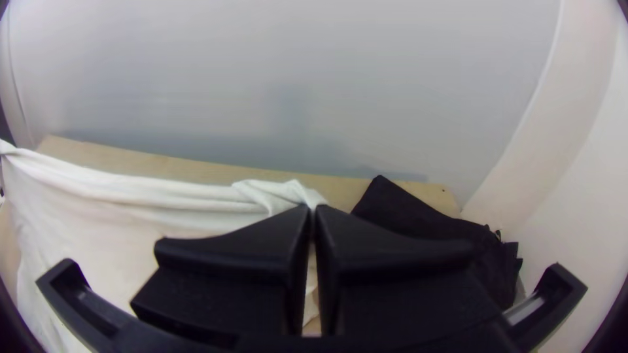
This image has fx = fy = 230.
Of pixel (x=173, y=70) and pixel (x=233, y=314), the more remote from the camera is pixel (x=173, y=70).
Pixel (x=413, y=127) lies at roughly 431 mm from the camera.
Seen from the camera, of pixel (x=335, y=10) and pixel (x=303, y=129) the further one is pixel (x=303, y=129).
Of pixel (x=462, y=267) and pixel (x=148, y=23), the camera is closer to pixel (x=462, y=267).
